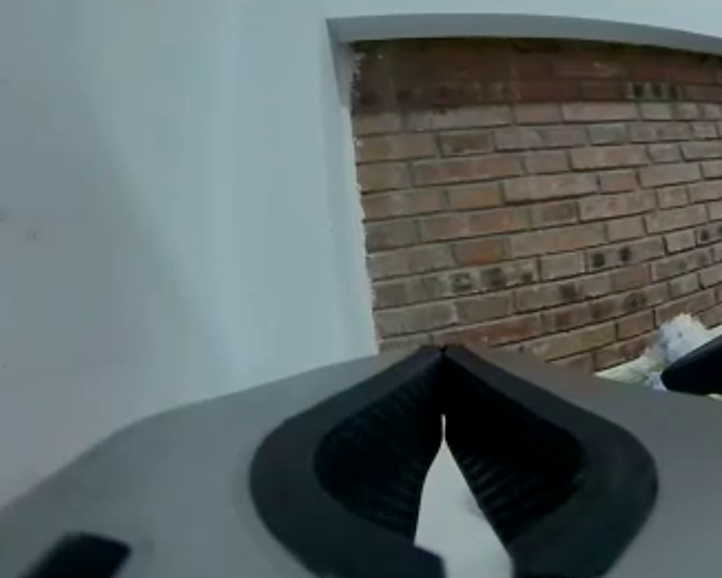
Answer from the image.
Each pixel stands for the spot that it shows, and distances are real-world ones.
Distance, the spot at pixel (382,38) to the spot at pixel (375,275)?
48.7 cm
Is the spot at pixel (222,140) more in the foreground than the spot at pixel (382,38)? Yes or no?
Yes
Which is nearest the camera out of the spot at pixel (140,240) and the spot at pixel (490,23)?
The spot at pixel (140,240)
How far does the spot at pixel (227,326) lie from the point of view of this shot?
46.9 cm
